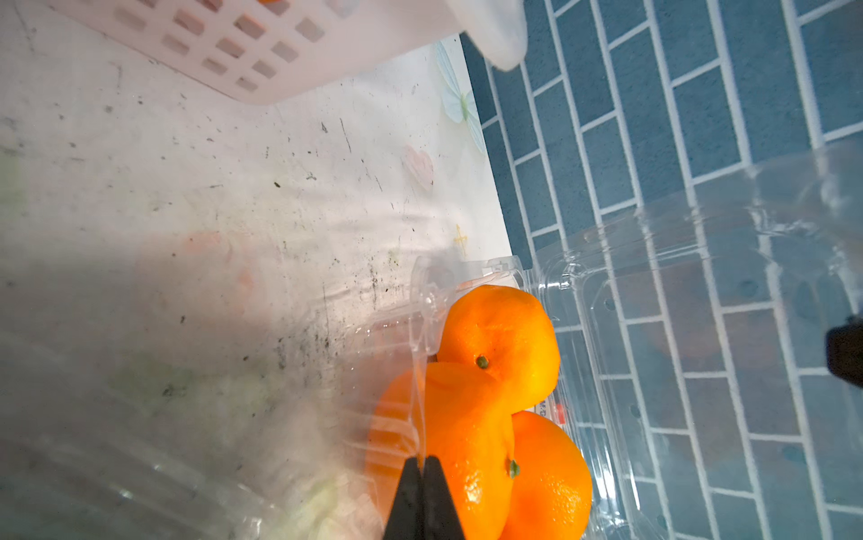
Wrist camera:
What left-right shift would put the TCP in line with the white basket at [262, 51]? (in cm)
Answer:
Left 5.2 centimetres
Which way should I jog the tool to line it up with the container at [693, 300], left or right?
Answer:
Right
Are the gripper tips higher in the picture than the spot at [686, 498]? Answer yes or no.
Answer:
Yes
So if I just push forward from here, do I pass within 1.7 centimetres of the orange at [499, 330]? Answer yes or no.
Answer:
No
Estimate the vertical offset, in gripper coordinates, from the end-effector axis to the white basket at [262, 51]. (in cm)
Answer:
Up 10.8 centimetres
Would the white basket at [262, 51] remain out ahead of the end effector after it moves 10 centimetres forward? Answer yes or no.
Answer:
No
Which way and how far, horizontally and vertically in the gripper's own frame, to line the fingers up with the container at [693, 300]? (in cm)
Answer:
Right 28.6 centimetres and down 6.7 centimetres
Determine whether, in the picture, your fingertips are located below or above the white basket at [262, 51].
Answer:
Below
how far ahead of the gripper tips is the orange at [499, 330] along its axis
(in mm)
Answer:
64 millimetres
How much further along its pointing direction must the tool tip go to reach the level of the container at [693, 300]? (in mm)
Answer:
215 millimetres
